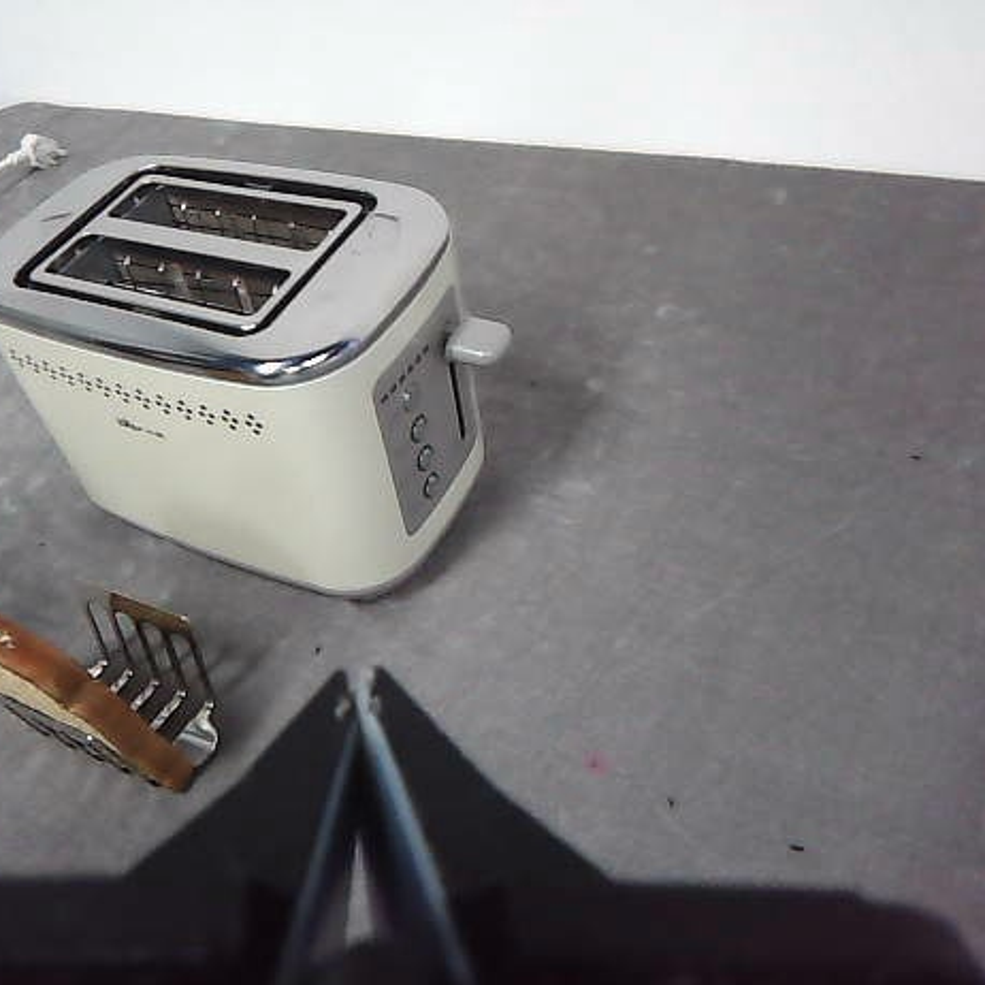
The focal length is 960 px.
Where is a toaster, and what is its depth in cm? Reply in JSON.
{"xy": [248, 382], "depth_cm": 41.5}
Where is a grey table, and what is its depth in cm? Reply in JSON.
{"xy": [768, 534], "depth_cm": 51.3}
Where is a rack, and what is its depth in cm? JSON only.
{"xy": [141, 685], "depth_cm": 52.6}
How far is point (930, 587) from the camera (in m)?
0.473
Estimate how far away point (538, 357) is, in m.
0.643
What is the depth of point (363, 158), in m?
0.870
